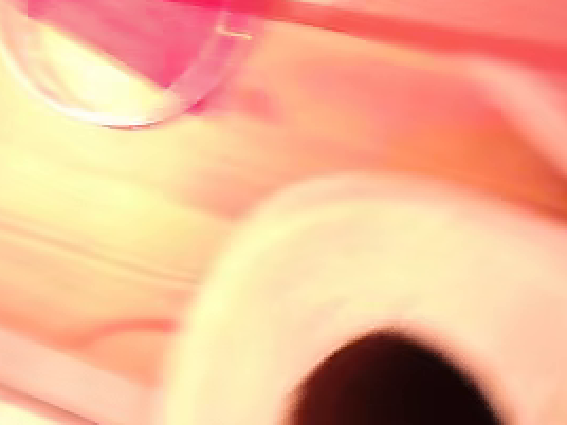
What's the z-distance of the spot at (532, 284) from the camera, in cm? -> The spot at (532, 284) sits about 17.3 cm away.
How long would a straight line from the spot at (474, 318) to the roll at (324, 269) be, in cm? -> About 3.1 cm apart.
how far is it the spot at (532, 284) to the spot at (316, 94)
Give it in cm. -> Roughly 26.2 cm.
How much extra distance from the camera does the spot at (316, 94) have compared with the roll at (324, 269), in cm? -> The spot at (316, 94) is farther by 23.8 cm.
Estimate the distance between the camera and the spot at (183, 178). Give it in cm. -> 45.3 cm.
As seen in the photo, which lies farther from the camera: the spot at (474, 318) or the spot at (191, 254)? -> I'd go with the spot at (191, 254).
